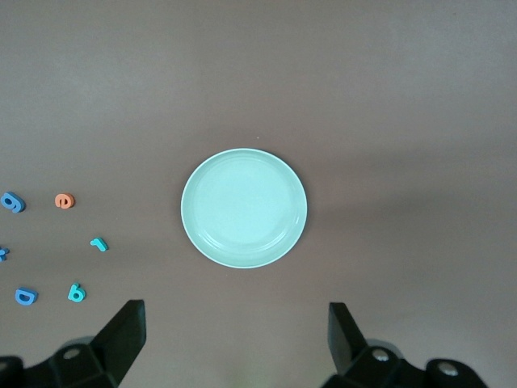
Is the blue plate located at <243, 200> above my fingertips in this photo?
Yes.
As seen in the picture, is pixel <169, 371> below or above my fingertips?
Below.
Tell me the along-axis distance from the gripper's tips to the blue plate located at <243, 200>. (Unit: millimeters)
Around 349 millimeters.
